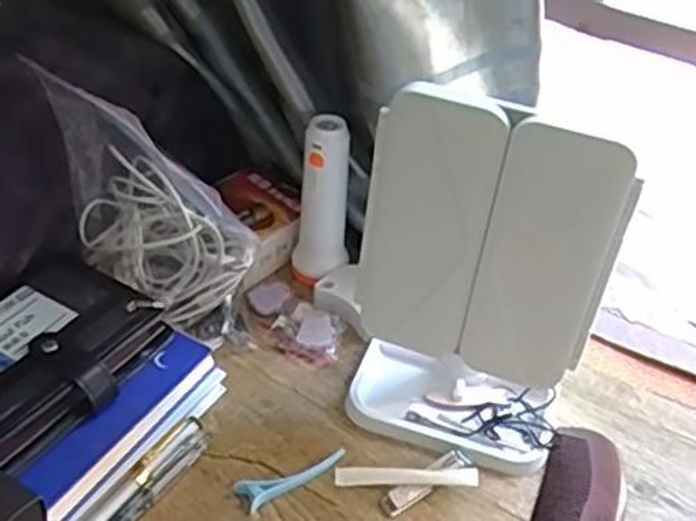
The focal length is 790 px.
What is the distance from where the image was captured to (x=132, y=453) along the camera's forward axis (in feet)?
1.602

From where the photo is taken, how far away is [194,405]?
1.742 feet

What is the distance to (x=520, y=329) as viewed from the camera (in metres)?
0.476

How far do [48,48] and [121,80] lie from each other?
0.172ft

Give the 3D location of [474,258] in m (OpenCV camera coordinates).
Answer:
(0.074, -0.001, 0.459)

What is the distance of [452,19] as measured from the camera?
52.0 centimetres

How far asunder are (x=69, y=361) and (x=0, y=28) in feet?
0.852

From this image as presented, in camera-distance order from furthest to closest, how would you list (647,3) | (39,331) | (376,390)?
(647,3)
(376,390)
(39,331)

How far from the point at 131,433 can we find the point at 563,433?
284 millimetres

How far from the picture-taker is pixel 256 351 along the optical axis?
592 mm

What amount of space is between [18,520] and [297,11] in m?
0.422

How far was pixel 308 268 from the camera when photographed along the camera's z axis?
648 mm

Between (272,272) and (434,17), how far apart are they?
256 millimetres

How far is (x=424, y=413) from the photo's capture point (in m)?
0.543

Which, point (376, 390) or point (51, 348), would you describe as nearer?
point (51, 348)

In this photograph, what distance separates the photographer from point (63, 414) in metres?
0.477

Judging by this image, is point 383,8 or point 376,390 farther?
point 376,390

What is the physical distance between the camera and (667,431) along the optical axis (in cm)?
55.7

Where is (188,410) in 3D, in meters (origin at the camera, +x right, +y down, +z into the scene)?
(-0.106, 0.100, 0.527)

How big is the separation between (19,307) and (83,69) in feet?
0.573

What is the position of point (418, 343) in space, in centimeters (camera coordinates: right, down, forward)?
(4.5, 5.3, 50.2)

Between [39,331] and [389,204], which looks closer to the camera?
[389,204]

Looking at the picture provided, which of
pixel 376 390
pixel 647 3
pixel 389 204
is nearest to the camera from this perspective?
pixel 389 204
